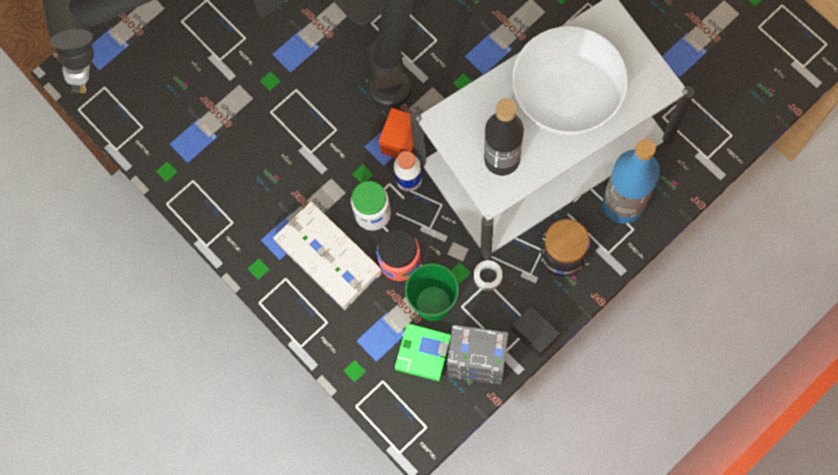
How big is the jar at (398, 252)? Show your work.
Actual span: about 9.5 cm
Opposite edges: (392, 229), (405, 279)
Apparent span = sqrt((405 - 392)^2 + (279 - 229)^2) = 52 px
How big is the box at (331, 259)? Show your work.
Actual span: about 18.1 cm
Opposite edges: (292, 220), (363, 290)
Apparent span = sqrt((363 - 292)^2 + (290 - 220)^2) = 100 px
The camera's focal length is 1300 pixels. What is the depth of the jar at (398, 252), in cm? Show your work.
Distance from the camera = focal length * actual span / apparent span = 1300 * 9.5 / 52 = 237.5 cm
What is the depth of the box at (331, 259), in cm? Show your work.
Distance from the camera = focal length * actual span / apparent span = 1300 * 18.1 / 100 = 235.3 cm
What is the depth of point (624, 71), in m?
2.078
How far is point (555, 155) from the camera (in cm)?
211.6
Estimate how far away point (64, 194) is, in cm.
302.1
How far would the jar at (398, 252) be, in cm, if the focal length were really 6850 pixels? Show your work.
Distance from the camera = focal length * actual span / apparent span = 6850 * 9.5 / 52 = 1251.4 cm
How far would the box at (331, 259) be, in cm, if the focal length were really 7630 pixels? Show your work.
Distance from the camera = focal length * actual span / apparent span = 7630 * 18.1 / 100 = 1381.0 cm
